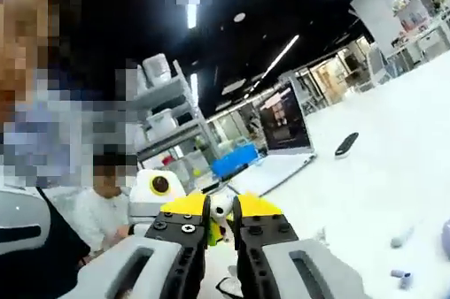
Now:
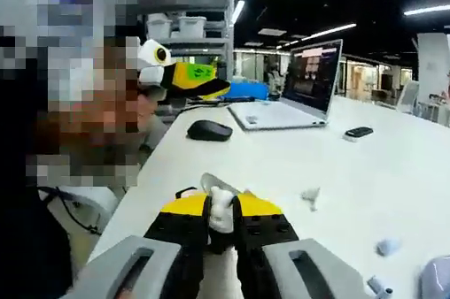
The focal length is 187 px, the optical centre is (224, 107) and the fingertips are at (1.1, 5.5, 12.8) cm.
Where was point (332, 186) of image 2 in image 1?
[339, 214]
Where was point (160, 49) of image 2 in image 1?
[157, 177]
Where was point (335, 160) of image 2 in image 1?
[334, 187]
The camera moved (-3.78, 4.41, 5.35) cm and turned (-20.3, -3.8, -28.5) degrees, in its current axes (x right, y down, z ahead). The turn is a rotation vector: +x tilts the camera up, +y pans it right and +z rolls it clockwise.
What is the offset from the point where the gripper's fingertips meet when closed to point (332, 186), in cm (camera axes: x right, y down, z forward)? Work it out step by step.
In image 1: (339, 214)
Lens distortion: too large to triangulate
Depth by eye ≈ 20.9 cm
Right of the camera ≈ 15.0 cm
Down from the camera ≈ 11.0 cm
From the fingertips = (right, down, depth) - fingertips = (15.0, 11.0, 20.9) - (1.1, 5.5, 12.8) = (13.9, 5.5, 8.1) cm
Between the fingers? no
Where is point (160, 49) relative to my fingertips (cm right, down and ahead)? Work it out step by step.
In image 1: (157, 177)
Lens distortion: too large to triangulate
Depth by eye ≈ 28.8 cm
Right of the camera ≈ -10.6 cm
Down from the camera ≈ -9.7 cm
From the fingertips = (right, down, depth) - fingertips = (-10.6, -9.7, 28.8) - (1.1, 5.5, 12.8) = (-11.7, -15.2, 16.0) cm
Between the fingers? no
